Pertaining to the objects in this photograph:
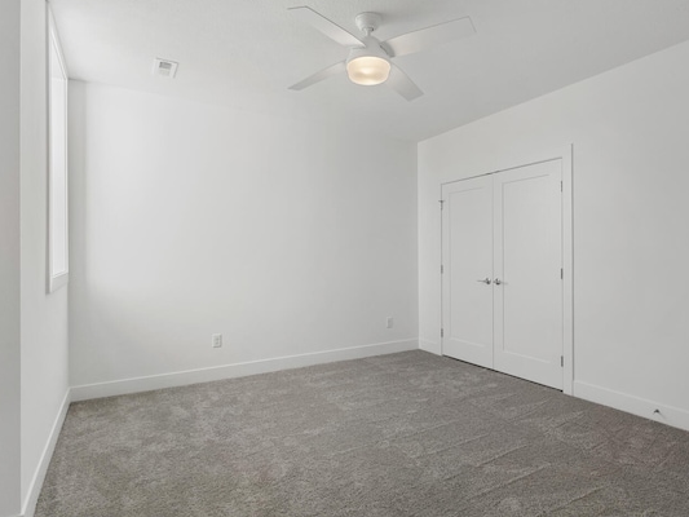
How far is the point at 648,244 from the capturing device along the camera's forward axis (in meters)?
3.03

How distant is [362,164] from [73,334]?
332 cm

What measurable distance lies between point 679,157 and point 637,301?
1078 mm

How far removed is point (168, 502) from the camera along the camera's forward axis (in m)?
2.13

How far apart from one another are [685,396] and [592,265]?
3.66ft

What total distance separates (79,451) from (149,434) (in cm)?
39

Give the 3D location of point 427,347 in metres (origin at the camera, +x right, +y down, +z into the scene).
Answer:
(1.05, 1.12, 5.29)

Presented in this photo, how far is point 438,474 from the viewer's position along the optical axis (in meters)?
2.30

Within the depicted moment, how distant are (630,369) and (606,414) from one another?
0.39 metres

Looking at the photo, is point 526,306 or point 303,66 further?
point 526,306

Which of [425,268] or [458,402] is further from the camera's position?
[425,268]

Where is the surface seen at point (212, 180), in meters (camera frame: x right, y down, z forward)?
(-1.27, -0.76, 4.17)

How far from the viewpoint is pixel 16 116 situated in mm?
1868

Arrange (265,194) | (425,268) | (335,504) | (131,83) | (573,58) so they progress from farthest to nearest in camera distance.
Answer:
1. (425,268)
2. (265,194)
3. (131,83)
4. (573,58)
5. (335,504)

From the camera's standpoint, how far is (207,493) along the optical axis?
7.21 ft

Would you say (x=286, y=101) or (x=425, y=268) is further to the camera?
(x=425, y=268)

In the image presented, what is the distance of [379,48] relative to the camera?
97.1 inches

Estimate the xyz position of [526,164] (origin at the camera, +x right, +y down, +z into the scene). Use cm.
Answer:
(175, -90, 397)

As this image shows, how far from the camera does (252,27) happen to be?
2722mm

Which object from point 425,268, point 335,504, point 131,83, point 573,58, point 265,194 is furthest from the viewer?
point 425,268

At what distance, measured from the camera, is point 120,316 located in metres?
3.82

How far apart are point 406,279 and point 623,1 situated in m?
3.55

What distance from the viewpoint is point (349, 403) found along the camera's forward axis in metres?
3.46
